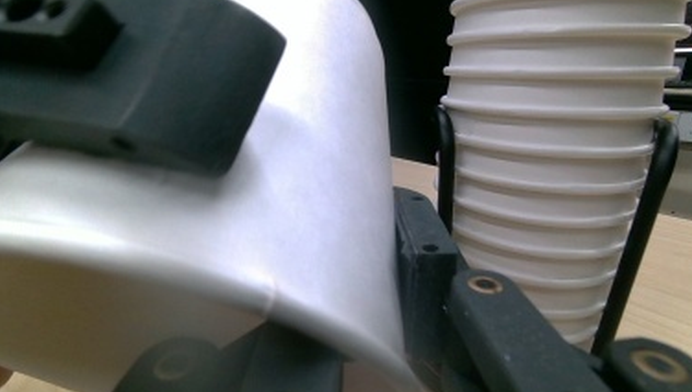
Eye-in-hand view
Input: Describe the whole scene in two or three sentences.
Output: A black gripper holds a white paper cup close to the camera, on the left. To the right, a stack of white cups stands between thin black supports. A light wooden surface lies below, and the background is mostly dark.
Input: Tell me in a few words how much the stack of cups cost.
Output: Can't tell from the photo.
Input: camera distance: the held cup at (306,159) less than the surface at (499,61)?
Output: Yes.
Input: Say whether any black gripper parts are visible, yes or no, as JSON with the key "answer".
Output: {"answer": "yes"}
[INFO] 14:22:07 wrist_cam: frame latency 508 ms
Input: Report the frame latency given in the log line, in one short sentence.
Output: The frame latency is 508 ms.
Input: Looking at this photo, what's the depth of the surface at (654,124)?
Output: 0.151 m.
Input: Find the distance between the point at (229,232) and the camera.
Output: 0.054 m.
